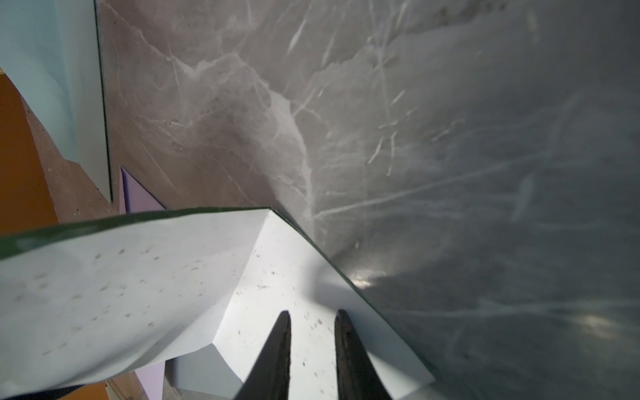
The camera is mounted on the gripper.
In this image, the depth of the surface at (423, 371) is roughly 3.2 inches.
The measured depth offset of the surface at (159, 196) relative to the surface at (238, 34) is 3.1 inches.
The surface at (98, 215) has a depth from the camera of 11.9 inches.
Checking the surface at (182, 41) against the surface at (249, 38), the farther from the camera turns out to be the surface at (182, 41).
